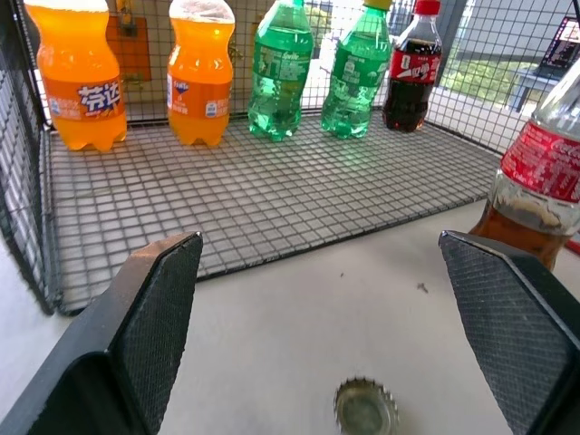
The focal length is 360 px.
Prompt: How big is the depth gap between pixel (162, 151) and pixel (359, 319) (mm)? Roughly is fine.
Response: 143

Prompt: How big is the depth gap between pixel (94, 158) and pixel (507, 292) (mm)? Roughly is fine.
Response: 245

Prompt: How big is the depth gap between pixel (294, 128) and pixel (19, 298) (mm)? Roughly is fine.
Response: 240

